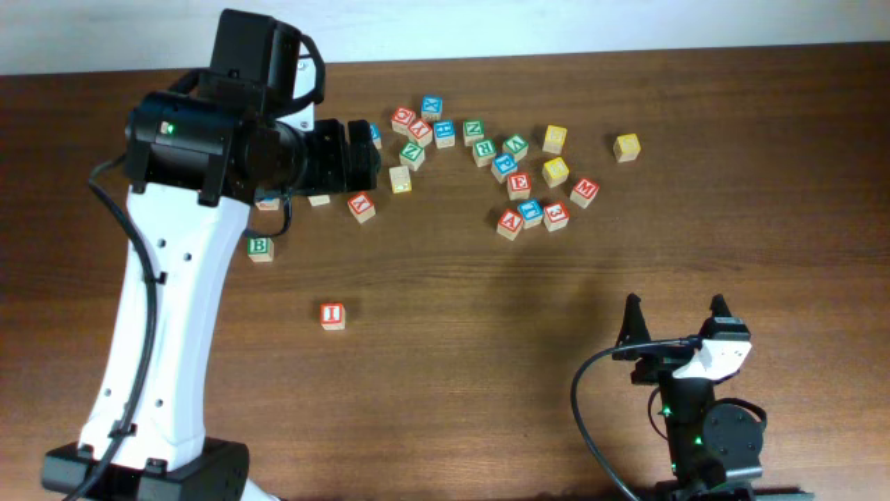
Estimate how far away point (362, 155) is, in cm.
59.4
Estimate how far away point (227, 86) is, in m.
0.46
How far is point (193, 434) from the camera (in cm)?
42.5
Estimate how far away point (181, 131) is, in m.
0.41
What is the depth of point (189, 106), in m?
0.41
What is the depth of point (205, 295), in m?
0.42
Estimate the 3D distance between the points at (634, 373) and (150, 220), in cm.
55.2
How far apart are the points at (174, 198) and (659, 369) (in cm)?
53.0
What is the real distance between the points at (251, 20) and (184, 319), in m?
0.22
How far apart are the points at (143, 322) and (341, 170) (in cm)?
23.3
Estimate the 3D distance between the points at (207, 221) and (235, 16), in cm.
16.1
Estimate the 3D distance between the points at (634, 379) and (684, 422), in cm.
7.3
